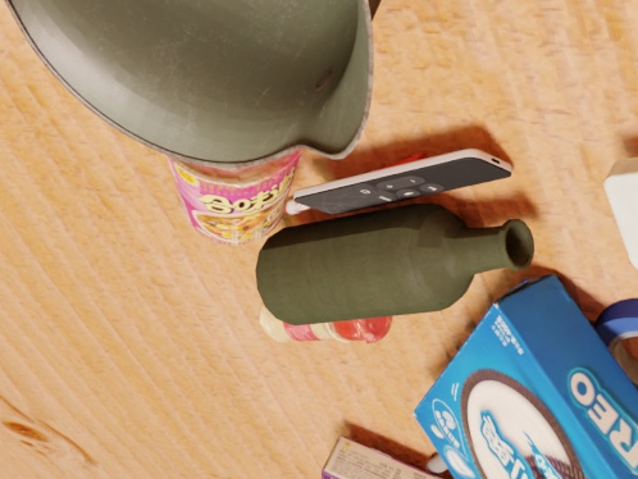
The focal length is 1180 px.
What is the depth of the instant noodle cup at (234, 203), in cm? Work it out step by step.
Edges: (170, 165), (298, 165)
True span parallel to the image plane ≈ 8.2 cm
Span in pixels = 298 - 170 = 128 px
Depth = focal length * true span / span in pixels = 1180 * 8.2 / 128 = 75.6 cm
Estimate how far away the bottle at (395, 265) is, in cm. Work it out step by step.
Edges: (256, 276), (533, 246)
True span parallel to the image plane ≈ 18.3 cm
Span in pixels = sqrt((533 - 256)^2 + (276 - 246)^2) = 279 px
Depth = focal length * true span / span in pixels = 1180 * 18.3 / 279 = 77.4 cm
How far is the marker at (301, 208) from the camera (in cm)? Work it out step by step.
Edges: (286, 214), (421, 153)
True span parallel to the image plane ≈ 9.8 cm
Span in pixels = sqrt((421 - 286)^2 + (214 - 153)^2) = 148 px
Depth = focal length * true span / span in pixels = 1180 * 9.8 / 148 = 78.1 cm
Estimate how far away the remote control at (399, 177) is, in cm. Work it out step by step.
Edges: (287, 210), (504, 161)
True span parallel to the image plane ≈ 13.9 cm
Span in pixels = sqrt((504 - 287)^2 + (210 - 161)^2) = 222 px
Depth = focal length * true span / span in pixels = 1180 * 13.9 / 222 = 73.9 cm
